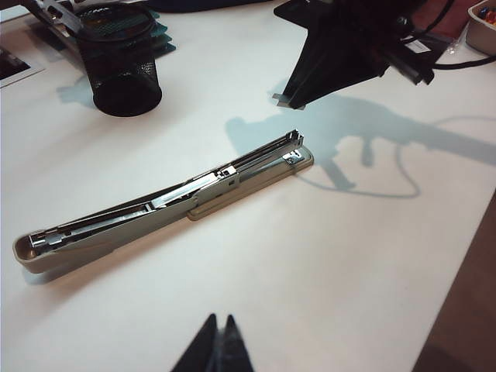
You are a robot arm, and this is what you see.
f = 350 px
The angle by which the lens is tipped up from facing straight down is 40°.
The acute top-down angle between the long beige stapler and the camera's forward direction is 53°.
